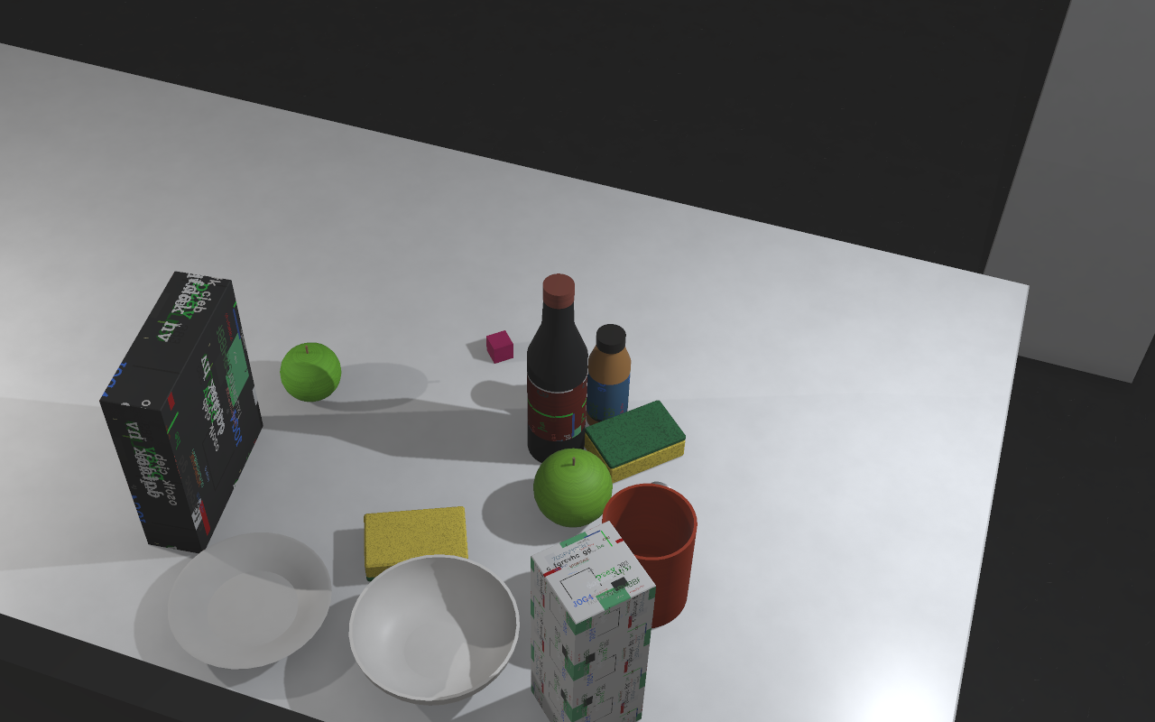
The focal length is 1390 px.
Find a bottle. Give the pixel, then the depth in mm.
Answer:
(557, 374), 1343 mm

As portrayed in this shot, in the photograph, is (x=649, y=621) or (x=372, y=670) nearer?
(x=649, y=621)

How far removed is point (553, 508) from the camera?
53.14 inches

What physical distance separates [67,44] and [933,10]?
89.82 inches

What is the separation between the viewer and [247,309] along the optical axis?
62.67 inches

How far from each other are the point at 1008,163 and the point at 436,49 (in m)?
1.455

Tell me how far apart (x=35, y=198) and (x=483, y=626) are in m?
0.842

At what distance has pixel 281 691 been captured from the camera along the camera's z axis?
4.128 feet

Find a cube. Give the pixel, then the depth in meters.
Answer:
(500, 347), 1.528 meters

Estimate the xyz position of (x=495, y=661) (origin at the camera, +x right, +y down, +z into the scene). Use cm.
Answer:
(-7.4, 27.3, 126.5)

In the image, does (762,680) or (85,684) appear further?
(762,680)

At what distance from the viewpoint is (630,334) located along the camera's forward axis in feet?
5.176

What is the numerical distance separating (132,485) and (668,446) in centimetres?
52.5

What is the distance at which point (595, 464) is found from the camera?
1360mm

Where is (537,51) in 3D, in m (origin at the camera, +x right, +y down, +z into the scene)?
(-0.104, -0.797, 3.593)

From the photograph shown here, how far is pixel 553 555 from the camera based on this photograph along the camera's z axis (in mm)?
1111

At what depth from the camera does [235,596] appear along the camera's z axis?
1322 millimetres

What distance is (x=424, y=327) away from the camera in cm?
157.8

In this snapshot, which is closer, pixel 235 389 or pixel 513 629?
pixel 513 629
